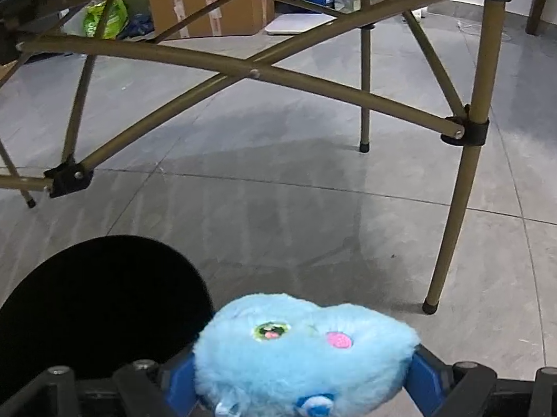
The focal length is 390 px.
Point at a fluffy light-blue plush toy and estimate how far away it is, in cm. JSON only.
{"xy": [300, 368], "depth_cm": 10.7}
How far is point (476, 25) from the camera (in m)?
1.58
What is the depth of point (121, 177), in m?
0.83
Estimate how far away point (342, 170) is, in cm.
79.7
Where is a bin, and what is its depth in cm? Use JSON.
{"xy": [95, 300], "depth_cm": 34.9}
